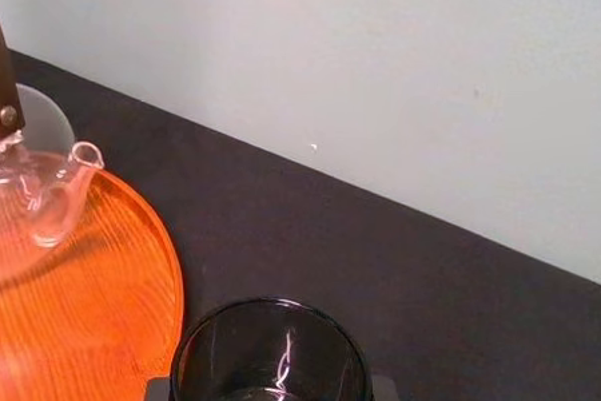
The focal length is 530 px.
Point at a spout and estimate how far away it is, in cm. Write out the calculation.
Pixel: (63, 199)
Edge pixels: (45, 185), (84, 203)
Apparent size = sqrt((84 - 45)^2 + (203 - 185)^2) = 43 px
Actual size: about 2.1 cm
Distance from the camera = focal length * actual size / apparent size = 530 * 2.1 / 43 = 25.9 cm
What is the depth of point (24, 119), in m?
0.268
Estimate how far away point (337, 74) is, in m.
0.362
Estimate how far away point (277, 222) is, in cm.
35.2
